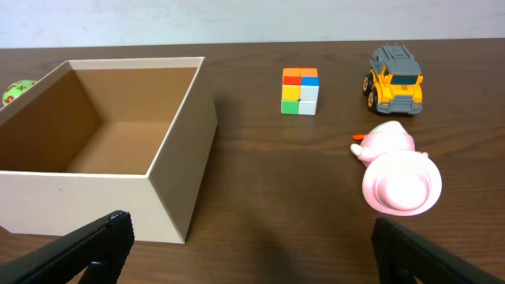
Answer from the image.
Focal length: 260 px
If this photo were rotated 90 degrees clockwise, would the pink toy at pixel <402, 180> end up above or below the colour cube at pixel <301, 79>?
Below

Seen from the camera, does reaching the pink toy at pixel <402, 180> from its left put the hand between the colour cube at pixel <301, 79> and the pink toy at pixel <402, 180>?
Yes

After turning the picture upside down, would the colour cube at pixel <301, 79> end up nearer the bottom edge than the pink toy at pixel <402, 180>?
Yes

